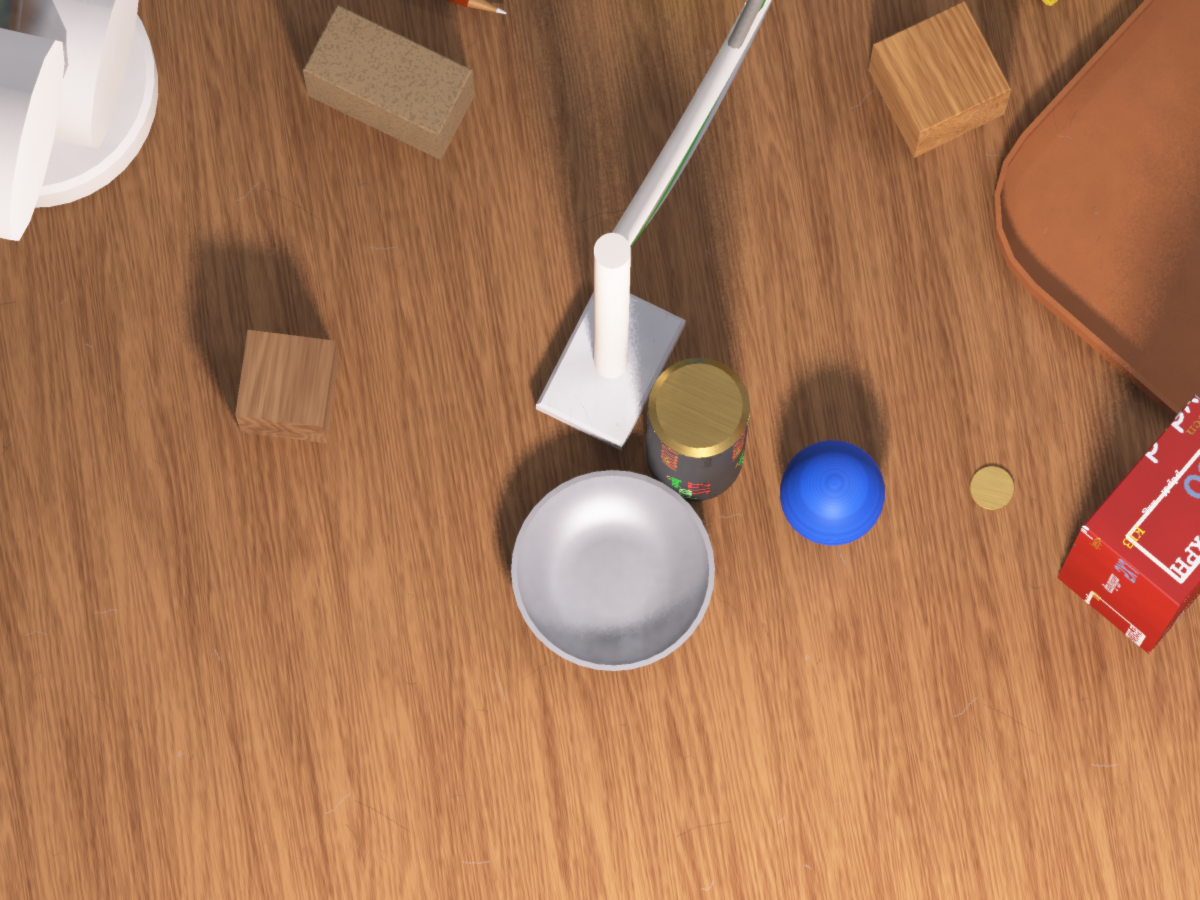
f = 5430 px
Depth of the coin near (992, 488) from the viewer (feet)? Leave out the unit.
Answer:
9.7
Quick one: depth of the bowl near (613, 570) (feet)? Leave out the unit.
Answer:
9.6
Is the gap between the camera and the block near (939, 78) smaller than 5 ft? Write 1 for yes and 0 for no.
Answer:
0
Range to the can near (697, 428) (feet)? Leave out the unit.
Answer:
9.2
